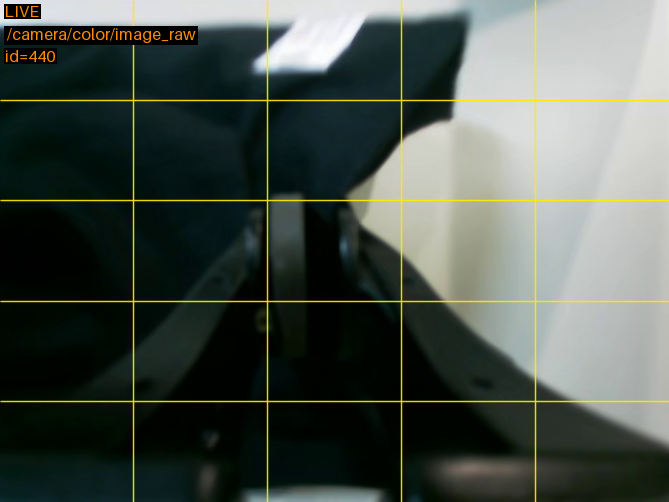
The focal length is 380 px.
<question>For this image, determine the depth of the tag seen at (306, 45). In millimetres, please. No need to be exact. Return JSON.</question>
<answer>{"value_mm": 180}</answer>
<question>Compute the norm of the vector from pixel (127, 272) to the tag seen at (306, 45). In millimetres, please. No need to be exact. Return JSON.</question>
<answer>{"value_mm": 130}</answer>
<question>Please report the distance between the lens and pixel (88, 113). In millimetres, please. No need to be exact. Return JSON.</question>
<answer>{"value_mm": 153}</answer>
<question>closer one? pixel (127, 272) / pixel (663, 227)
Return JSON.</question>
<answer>{"value": "pixel (127, 272)"}</answer>
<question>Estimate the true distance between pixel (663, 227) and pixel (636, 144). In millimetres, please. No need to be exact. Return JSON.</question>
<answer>{"value_mm": 54}</answer>
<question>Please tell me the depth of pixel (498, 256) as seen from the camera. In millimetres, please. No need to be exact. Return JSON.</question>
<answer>{"value_mm": 216}</answer>
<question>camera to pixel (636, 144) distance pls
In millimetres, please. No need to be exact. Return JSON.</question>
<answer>{"value_mm": 238}</answer>
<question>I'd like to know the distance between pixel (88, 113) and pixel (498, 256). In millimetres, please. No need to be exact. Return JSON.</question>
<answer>{"value_mm": 211}</answer>
